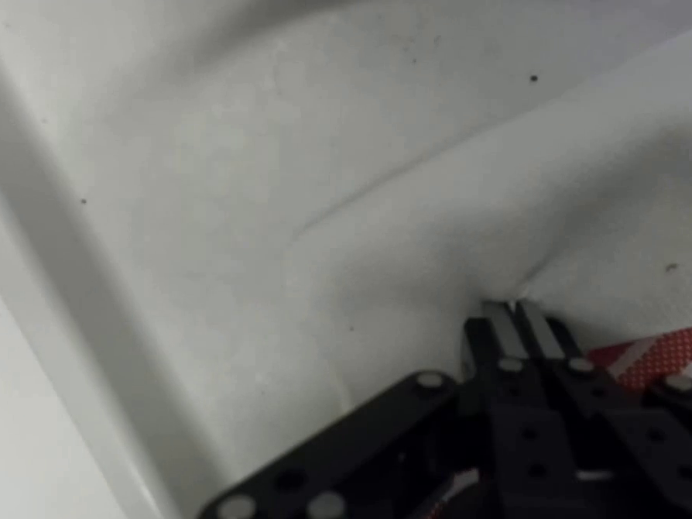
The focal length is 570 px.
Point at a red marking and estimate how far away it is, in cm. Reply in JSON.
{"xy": [677, 347], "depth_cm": 17.3}
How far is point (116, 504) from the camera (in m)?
0.180
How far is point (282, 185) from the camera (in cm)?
16.8
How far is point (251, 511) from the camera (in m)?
0.085
